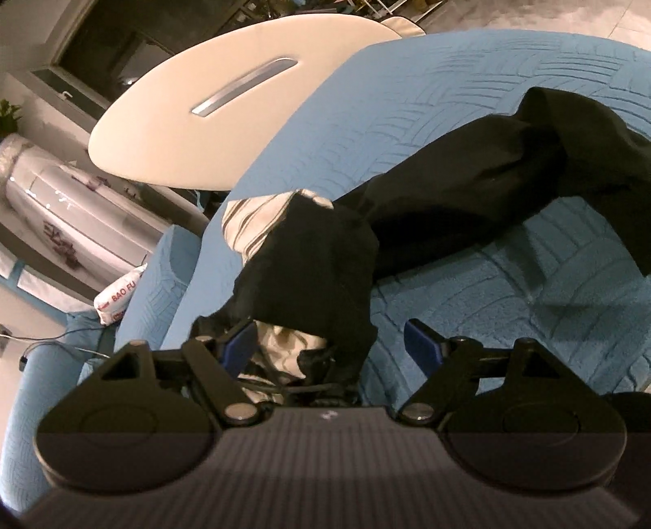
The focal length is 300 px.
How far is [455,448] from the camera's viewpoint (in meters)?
0.04

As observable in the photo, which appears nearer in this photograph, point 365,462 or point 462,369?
point 365,462

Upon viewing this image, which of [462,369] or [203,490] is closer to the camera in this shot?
[203,490]

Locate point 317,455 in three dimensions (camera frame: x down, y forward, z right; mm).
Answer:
(32, 46, -3)

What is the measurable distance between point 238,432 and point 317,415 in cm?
1.8

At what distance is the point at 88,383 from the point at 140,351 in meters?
0.02

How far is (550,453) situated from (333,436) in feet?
0.14

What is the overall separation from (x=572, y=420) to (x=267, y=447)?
0.205 ft

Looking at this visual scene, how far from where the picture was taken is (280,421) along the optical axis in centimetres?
5.6

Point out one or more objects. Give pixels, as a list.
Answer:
- black garment (468, 195)
- white oval table (228, 102)
- blue quilted cover (448, 81)

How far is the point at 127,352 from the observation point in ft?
0.24

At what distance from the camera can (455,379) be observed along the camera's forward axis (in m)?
0.07

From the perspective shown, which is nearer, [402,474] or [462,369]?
[402,474]

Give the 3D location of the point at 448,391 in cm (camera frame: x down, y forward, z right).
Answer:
(2.9, 6.6, 2.8)

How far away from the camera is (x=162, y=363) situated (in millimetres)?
82

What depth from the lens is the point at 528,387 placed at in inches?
2.20

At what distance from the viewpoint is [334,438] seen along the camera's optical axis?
5.0 centimetres

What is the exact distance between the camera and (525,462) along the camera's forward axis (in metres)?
0.04
